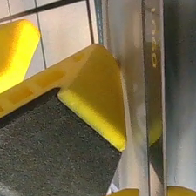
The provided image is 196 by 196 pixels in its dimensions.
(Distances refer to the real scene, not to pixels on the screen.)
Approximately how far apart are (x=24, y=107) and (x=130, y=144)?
0.141 feet

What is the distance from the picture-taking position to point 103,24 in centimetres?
16.1

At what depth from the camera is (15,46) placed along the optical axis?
221mm

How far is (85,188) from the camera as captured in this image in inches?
4.78

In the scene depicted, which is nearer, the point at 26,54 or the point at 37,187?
the point at 37,187

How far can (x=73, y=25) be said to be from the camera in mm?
206

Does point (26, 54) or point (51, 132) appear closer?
point (51, 132)

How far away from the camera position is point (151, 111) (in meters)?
0.095

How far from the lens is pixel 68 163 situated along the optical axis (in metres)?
0.116

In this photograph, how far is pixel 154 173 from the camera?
9.4 cm

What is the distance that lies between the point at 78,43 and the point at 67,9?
0.023 meters

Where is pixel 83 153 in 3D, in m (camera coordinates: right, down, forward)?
(-0.005, 0.018, 0.118)

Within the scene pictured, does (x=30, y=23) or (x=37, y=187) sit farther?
(x=30, y=23)

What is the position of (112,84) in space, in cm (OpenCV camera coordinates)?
(0.6, -0.5, 13.1)

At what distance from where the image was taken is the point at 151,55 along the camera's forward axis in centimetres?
9.4

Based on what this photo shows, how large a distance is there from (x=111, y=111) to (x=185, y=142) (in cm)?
2.8

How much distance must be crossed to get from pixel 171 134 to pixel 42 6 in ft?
0.542

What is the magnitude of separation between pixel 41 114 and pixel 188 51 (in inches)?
1.97

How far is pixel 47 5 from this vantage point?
243mm

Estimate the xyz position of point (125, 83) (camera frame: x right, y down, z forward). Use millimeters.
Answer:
(11, -6, 134)

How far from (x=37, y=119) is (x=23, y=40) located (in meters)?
0.126
